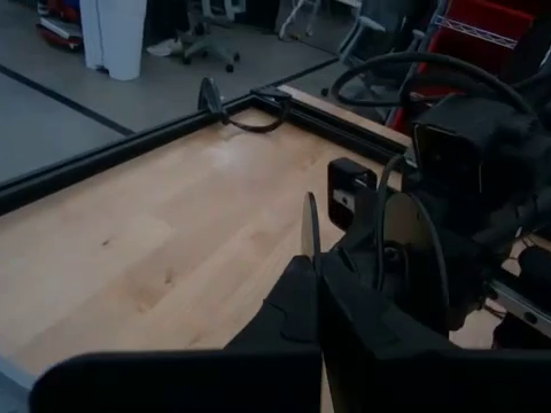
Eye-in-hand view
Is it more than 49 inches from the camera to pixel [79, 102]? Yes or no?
Yes.
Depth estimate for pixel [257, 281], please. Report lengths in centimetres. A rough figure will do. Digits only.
36
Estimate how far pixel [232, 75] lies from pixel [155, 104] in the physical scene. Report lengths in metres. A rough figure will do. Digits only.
1.04
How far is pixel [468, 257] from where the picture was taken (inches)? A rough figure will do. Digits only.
7
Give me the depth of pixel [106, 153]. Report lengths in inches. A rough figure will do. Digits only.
17
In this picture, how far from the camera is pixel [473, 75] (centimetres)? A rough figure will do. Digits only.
21
